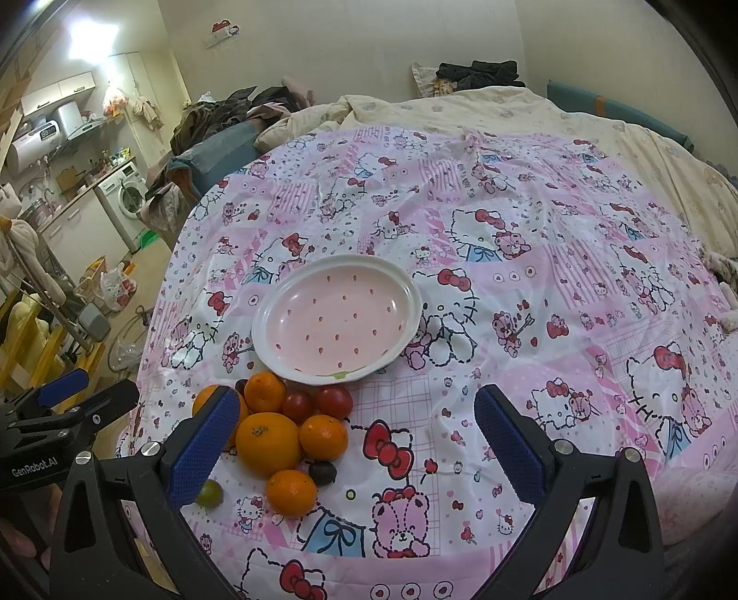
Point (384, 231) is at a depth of 16.8 inches.
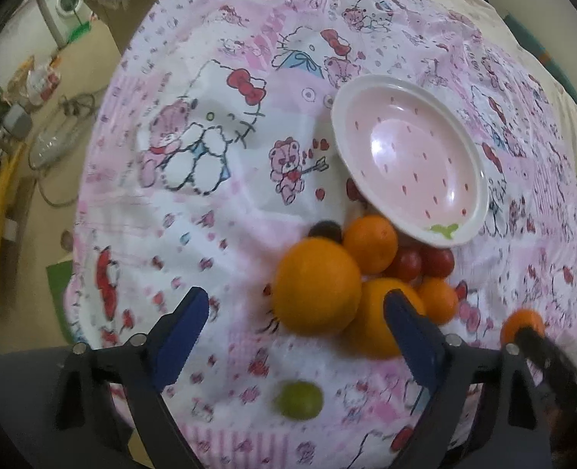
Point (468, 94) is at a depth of 10.1 inches.
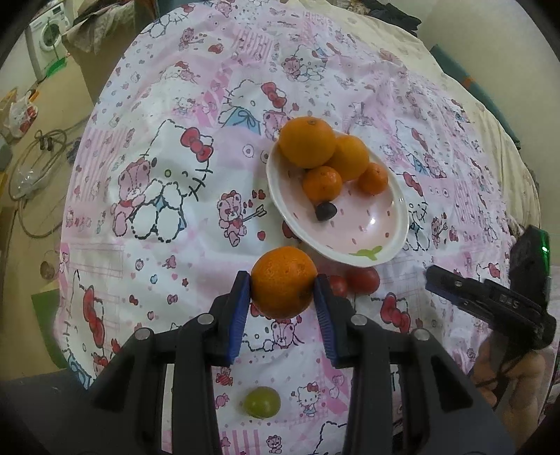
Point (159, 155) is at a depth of 7.3 inches.
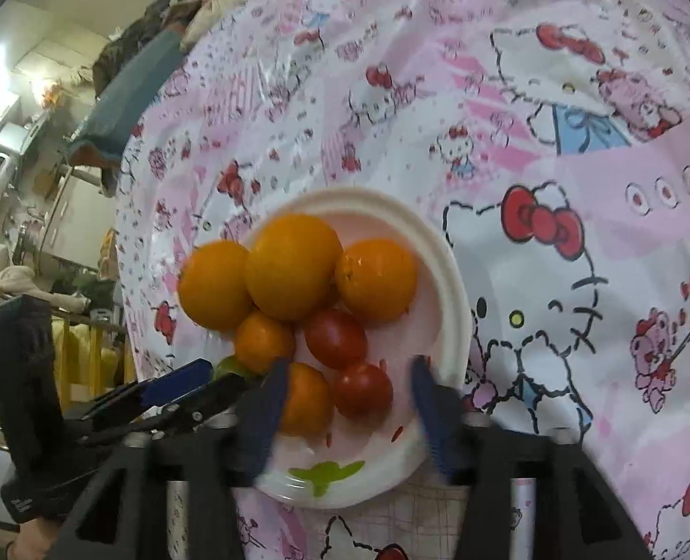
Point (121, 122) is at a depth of 13.4 inches.
